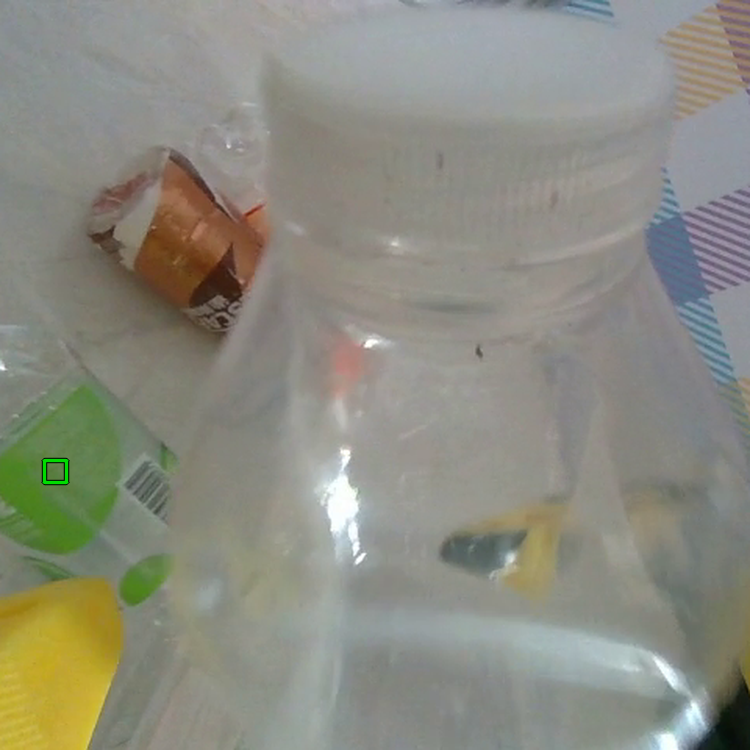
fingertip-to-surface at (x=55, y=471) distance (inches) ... 6.6
